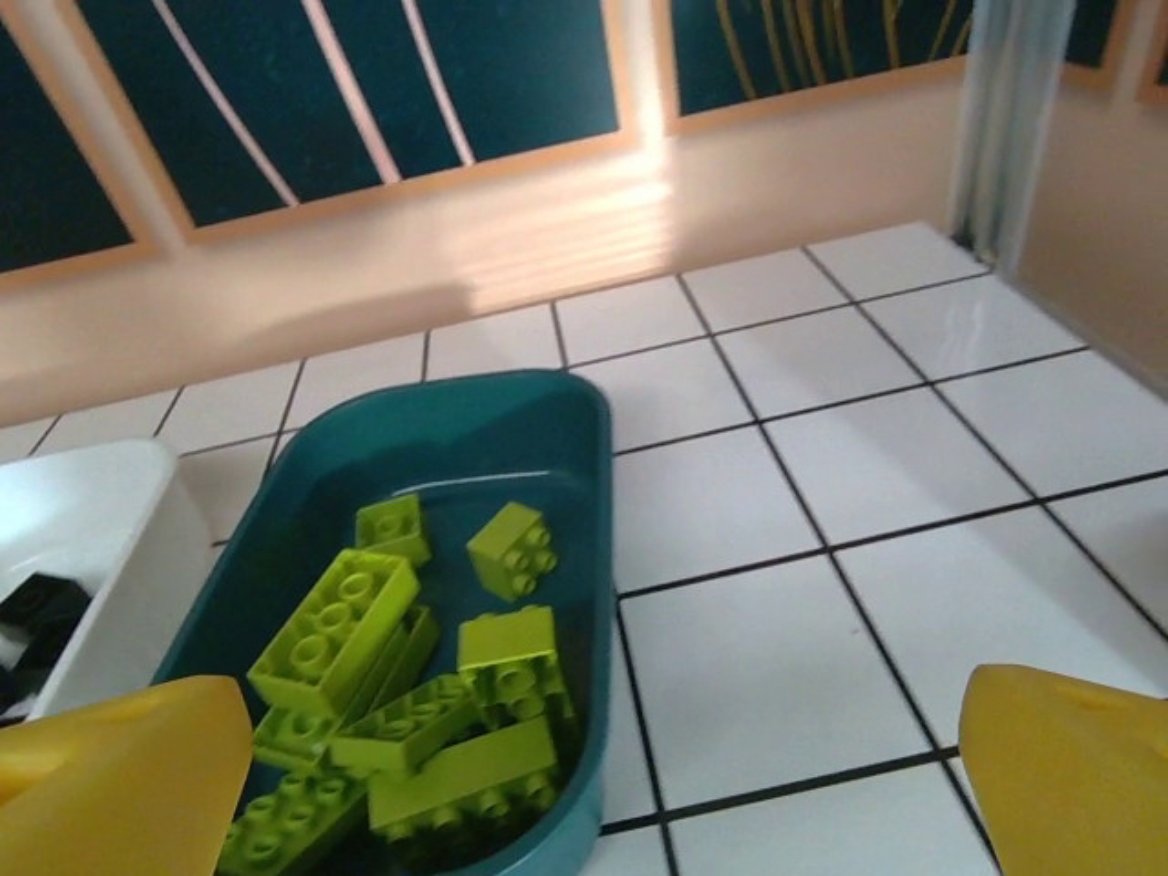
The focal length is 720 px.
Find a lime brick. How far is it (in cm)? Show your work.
Pixel: (387, 524)
Edge pixels: (355, 542), (422, 528)
Apparent size = √((422 − 355)² + (542 − 528)²) = 68 px
Actual size ≈ 3.2 cm
Depth = focal length × actual size / apparent size = 720 × 3.2 / 68 = 33.9 cm
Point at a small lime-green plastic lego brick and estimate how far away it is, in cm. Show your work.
Pixel: (508, 552)
Edge pixels: (482, 584), (543, 524)
Apparent size = √((543 − 482)² + (584 − 524)²) = 86 px
Actual size ≈ 4.1 cm
Depth = focal length × actual size / apparent size = 720 × 4.1 / 86 = 34.3 cm
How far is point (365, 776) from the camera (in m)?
0.259
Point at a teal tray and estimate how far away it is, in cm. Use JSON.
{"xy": [488, 442], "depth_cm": 38.9}
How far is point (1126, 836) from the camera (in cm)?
6.4
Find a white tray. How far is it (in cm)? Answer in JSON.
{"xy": [103, 515], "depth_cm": 39.7}
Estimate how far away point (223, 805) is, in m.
0.086
